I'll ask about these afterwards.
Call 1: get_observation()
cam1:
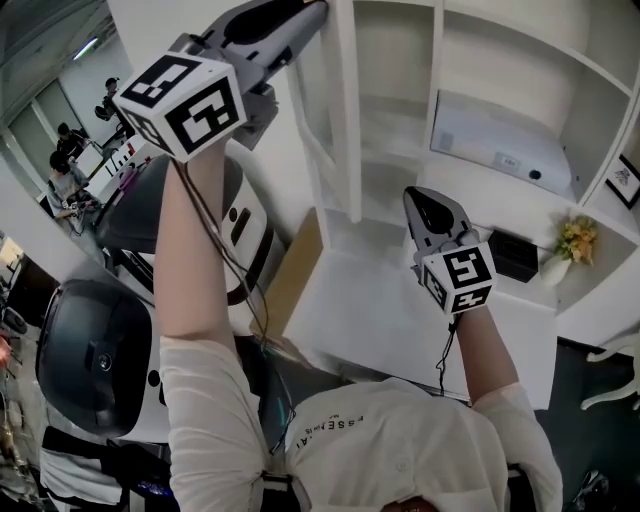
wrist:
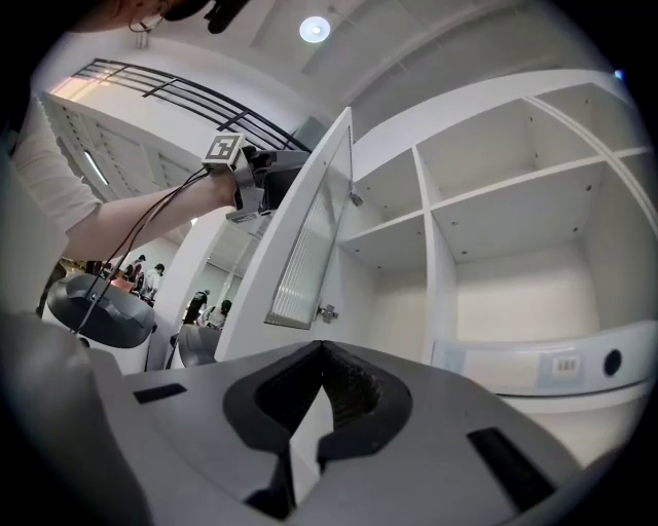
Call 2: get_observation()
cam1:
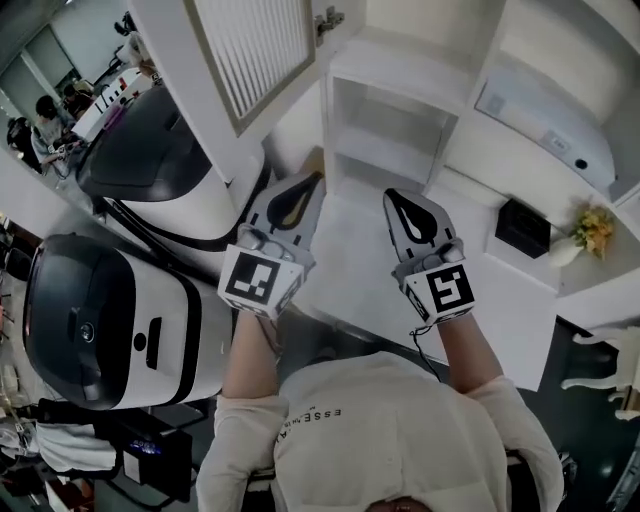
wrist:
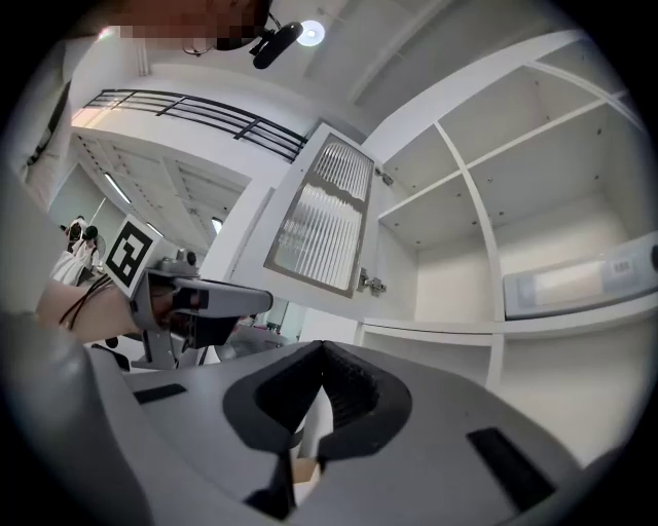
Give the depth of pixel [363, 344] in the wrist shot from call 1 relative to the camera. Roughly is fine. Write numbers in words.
forty-eight centimetres

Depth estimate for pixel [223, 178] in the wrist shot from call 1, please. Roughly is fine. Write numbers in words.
twenty-two centimetres

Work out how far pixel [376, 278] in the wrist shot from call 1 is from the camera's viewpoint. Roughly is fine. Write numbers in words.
fifty-nine centimetres

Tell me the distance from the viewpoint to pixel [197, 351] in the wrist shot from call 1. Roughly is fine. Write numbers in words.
forty-nine centimetres

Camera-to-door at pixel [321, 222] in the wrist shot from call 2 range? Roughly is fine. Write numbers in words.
thirty-seven centimetres

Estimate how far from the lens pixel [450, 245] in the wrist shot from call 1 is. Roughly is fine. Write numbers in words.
thirty-three centimetres

